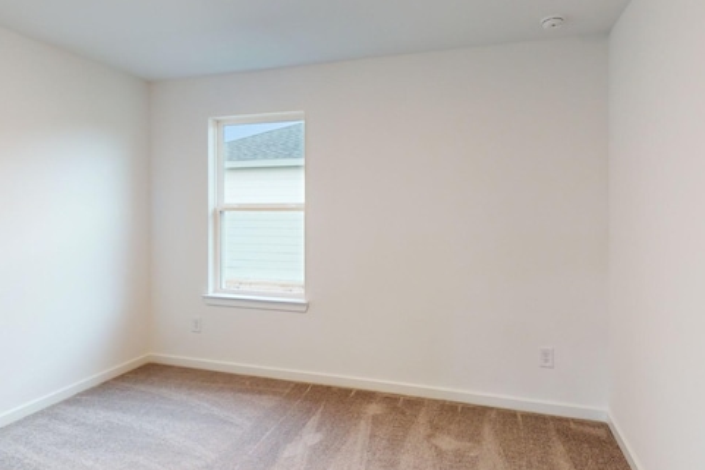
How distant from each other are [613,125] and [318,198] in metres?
2.04

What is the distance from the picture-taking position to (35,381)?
2.85m

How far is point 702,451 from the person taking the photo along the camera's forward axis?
1.34 meters

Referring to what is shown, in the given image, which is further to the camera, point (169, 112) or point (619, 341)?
point (169, 112)

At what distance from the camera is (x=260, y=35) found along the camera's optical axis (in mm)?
2532

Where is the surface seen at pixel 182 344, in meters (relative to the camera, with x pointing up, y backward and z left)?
(-0.94, -3.62, 1.46)

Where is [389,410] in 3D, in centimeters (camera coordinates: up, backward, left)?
(-117, -274, -26)

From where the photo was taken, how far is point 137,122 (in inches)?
137

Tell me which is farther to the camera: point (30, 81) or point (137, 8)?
point (30, 81)

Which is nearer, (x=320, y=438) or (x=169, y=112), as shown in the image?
(x=320, y=438)

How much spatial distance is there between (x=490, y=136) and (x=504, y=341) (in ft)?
4.59

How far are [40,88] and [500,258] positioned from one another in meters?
3.31

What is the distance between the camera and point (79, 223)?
3091mm

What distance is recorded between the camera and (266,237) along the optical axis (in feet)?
11.2

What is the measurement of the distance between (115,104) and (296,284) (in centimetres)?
207

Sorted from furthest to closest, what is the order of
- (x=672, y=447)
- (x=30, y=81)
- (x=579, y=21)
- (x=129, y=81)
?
(x=129, y=81) → (x=30, y=81) → (x=579, y=21) → (x=672, y=447)

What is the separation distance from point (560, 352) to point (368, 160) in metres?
1.85

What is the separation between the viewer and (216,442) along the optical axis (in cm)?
242

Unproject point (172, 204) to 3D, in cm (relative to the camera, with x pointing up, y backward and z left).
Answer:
(28, -357, 156)

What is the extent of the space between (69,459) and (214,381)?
3.49 ft

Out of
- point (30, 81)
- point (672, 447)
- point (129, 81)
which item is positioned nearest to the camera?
point (672, 447)

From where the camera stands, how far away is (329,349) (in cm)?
316

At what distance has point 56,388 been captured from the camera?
2984 millimetres
